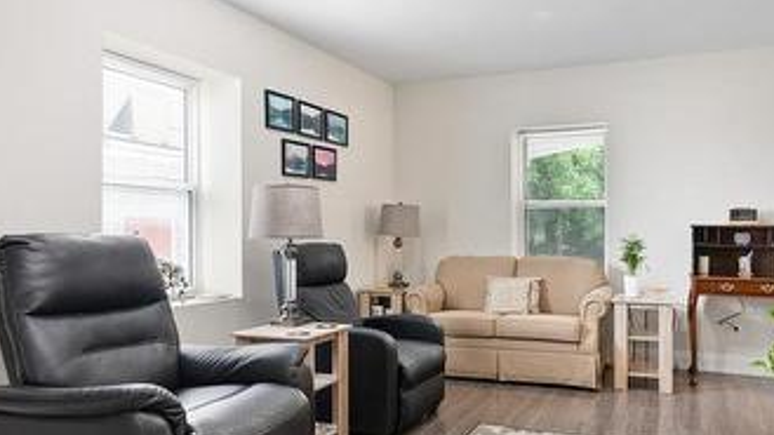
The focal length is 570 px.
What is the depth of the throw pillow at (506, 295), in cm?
444.5
